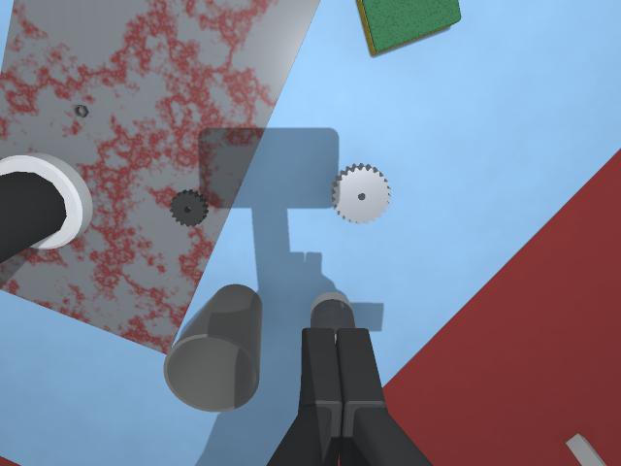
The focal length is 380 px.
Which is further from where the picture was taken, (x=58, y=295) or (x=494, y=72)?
(x=58, y=295)

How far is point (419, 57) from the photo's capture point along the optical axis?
32.0 centimetres

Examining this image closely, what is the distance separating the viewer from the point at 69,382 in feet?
1.455

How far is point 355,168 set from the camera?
0.330 metres

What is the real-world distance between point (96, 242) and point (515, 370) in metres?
1.515

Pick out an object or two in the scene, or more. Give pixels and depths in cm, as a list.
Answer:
- cup [218,361]: 36.4 cm
- nut [78,112]: 33.5 cm
- gear [358,184]: 33.5 cm

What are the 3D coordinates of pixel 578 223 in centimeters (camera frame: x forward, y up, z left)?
(121.6, 3.0, -86.4)

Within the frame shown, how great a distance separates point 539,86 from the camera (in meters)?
0.326

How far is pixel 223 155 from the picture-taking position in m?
0.348

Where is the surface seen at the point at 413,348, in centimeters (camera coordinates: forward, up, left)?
(41.9, -12.8, -11.5)

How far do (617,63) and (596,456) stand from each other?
167.5 centimetres

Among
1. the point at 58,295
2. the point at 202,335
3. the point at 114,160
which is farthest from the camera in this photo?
the point at 58,295

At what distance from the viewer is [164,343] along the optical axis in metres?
0.420

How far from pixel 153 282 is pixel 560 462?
1908 millimetres

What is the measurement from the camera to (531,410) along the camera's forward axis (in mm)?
1478

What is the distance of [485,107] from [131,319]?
412mm

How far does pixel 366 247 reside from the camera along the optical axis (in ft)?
1.244

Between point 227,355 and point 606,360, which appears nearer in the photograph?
point 227,355
